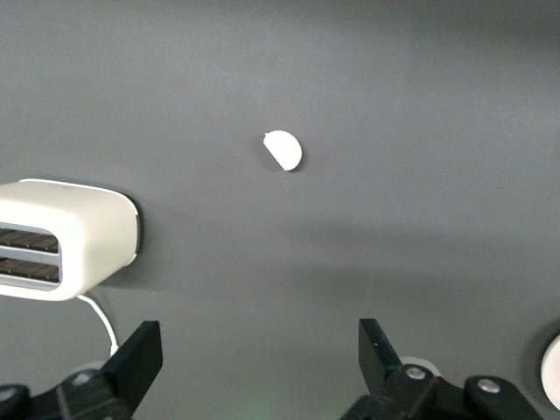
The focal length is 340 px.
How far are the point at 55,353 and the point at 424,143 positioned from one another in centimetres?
77.7

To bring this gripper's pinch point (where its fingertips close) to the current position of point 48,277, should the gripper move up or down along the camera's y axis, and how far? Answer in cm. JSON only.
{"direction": "down", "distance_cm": 2.5}

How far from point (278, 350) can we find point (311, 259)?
186mm

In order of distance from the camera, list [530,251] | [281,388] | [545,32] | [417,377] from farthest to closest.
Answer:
[281,388] → [530,251] → [545,32] → [417,377]

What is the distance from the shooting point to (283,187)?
21.73 inches

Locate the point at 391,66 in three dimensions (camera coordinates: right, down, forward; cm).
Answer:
(16.1, -21.8, 50.0)

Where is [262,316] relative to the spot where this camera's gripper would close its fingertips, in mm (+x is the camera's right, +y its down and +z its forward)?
(-27, 121, 440)

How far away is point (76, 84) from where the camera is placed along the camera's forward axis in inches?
21.35

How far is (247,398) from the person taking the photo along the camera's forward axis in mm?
645

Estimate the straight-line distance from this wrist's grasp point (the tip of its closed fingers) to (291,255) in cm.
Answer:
41.3

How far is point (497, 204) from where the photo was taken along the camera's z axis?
530mm

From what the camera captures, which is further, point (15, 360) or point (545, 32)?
point (15, 360)

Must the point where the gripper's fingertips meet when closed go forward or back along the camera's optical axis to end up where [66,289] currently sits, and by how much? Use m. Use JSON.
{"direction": "forward", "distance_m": 0.281}

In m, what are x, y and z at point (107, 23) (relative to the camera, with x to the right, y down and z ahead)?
(-0.271, -0.294, 0.519)

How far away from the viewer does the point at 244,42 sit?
1.670 ft

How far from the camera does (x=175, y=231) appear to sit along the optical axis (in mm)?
583

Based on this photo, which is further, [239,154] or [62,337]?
[62,337]

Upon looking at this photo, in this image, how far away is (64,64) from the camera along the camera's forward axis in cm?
53.7

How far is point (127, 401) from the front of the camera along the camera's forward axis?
0.121 meters

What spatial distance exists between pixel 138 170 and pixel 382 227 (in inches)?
16.33

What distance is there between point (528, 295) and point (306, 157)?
43.2 cm

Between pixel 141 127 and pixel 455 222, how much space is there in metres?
0.530

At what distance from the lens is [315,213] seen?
21.91 inches

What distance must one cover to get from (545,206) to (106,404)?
2.081 feet

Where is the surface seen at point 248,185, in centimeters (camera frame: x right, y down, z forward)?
(-5.7, -4.6, 55.6)

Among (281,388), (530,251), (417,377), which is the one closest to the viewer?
(417,377)
